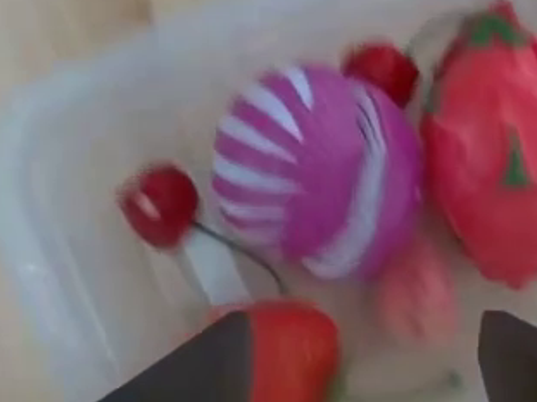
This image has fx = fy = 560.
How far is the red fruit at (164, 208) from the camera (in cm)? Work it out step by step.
Actual size ≈ 2.1 cm
Opposite edges: (141, 173), (182, 235)
Apparent size = √((182 − 141)² + (235 − 173)²) = 74 px
Depth = focal length × actual size / apparent size = 560 × 2.1 / 74 = 15.9 cm
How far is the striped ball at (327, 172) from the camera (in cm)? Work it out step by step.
Actual size ≈ 5.6 cm
Opposite edges: (220, 124), (415, 212)
Apparent size = √((415 − 220)² + (212 − 124)²) = 214 px
Depth = focal length × actual size / apparent size = 560 × 5.6 / 214 = 14.7 cm
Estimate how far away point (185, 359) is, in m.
0.081
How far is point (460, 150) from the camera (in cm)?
14.7
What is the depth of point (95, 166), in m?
0.175
